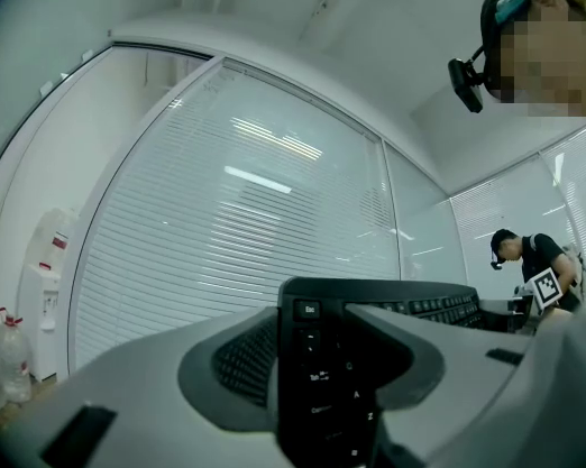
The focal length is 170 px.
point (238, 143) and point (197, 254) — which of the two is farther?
point (238, 143)

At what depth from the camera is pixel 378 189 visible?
0.854 m

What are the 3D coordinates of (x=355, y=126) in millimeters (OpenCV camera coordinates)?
(400, -715, 947)

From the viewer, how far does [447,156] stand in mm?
1320

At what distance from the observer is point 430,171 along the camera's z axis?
1231 mm

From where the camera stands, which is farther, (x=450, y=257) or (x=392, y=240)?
(x=450, y=257)

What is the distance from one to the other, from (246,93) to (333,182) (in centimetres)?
61.6

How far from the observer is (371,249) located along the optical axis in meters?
0.703

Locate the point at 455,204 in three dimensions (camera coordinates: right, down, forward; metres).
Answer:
(1.643, -0.284, 1.262)

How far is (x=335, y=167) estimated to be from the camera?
2.488 feet

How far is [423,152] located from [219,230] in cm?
193.5

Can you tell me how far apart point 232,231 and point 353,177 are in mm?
627

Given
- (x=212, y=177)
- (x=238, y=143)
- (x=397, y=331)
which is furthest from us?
(x=238, y=143)

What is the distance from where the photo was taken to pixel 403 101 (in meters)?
1.446

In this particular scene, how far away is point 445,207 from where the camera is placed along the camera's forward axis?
3.949 feet

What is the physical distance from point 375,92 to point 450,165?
3.732 ft

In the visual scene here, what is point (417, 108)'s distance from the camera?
149.7 centimetres

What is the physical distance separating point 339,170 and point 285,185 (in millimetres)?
321

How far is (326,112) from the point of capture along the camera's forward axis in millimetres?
880

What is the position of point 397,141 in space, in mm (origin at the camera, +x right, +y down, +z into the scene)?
(830, -741, 1093)

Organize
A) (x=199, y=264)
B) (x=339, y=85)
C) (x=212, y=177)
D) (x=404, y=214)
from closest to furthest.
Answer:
(x=199, y=264) → (x=212, y=177) → (x=404, y=214) → (x=339, y=85)

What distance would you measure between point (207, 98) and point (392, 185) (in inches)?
42.21

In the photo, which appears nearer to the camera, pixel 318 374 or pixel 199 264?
pixel 318 374
